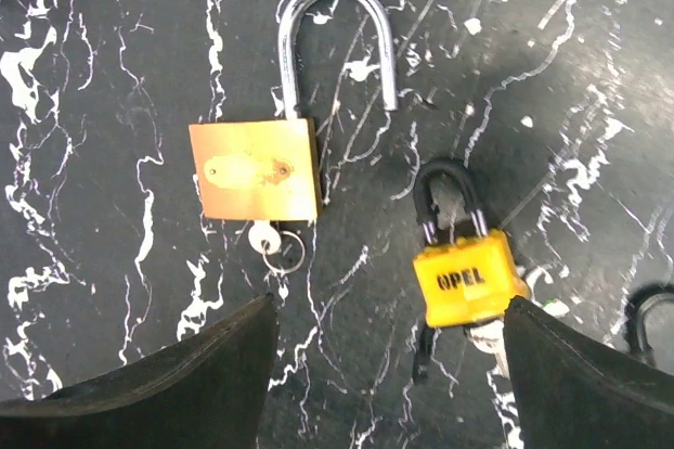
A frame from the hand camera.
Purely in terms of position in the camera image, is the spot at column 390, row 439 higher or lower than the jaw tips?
Lower.

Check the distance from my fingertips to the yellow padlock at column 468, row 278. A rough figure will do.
8 centimeters.

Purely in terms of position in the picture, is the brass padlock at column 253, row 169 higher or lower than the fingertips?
Higher.

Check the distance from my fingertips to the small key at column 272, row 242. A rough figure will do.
12 centimeters.

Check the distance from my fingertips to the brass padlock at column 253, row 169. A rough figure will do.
12 centimeters.

